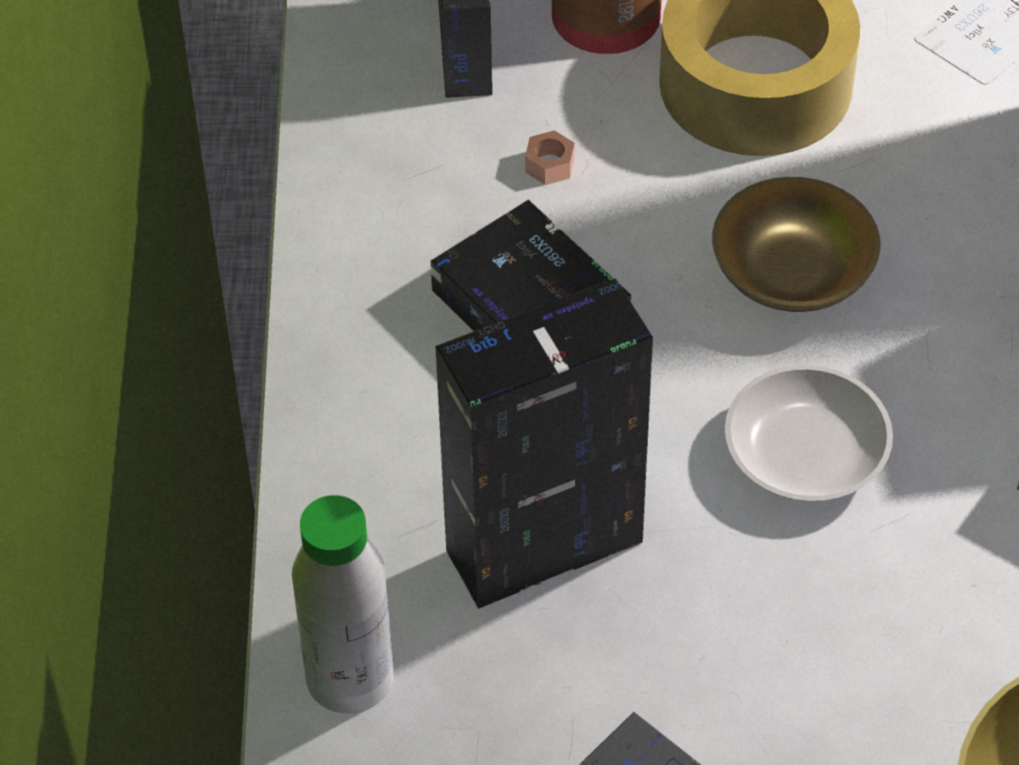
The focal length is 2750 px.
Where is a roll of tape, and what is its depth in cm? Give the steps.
Pixel: (758, 99)
Endpoints: (660, 78), (854, 78)
Span in pixels = 854 − 660 = 194 px
True span ≈ 10.9 cm
Depth = focal length × true span / span in pixels = 2750 × 10.9 / 194 = 154.5 cm
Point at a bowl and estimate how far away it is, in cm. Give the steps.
Pixel: (796, 243)
Endpoints: (712, 244), (880, 244)
Span in pixels = 880 − 712 = 168 px
True span ≈ 9.0 cm
Depth = focal length × true span / span in pixels = 2750 × 9.0 / 168 = 147.3 cm
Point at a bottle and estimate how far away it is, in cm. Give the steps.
Pixel: (341, 608)
Endpoints: (296, 608), (386, 599)
Span in pixels = √((386 − 296)² + (608 − 599)²) = 90 px
True span ≈ 4.2 cm
Depth = focal length × true span / span in pixels = 2750 × 4.2 / 90 = 128.3 cm
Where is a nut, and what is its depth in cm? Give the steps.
Pixel: (549, 147)
Endpoints: (549, 132), (549, 183)
Span in pixels = 183 − 132 = 51 px
True span ≈ 3.0 cm
Depth = focal length × true span / span in pixels = 2750 × 3.0 / 51 = 161.8 cm
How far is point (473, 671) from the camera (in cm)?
135.3
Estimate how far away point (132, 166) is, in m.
1.591
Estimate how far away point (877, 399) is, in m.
1.428
